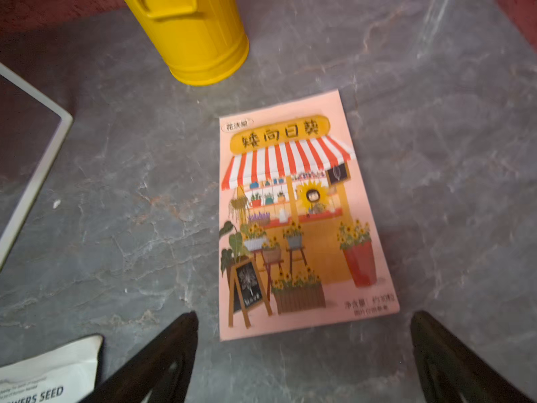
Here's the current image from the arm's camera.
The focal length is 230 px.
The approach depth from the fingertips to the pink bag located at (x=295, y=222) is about 81 mm.
